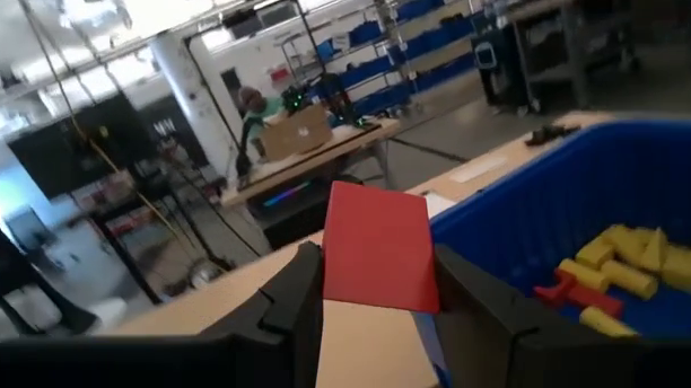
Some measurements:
[request] At what distance from the camera does pixel (365, 172) appear (meters)?
[reply] About 2.68 meters from the camera.
[request] What depth would a depth sensor at the camera report for pixel (662, 159) (meters)?
[reply] Pixel (662, 159) sits about 0.49 meters away.
[request] How far is pixel (365, 172) to pixel (558, 192) (meters)?
[reply] I get 2.17 meters.
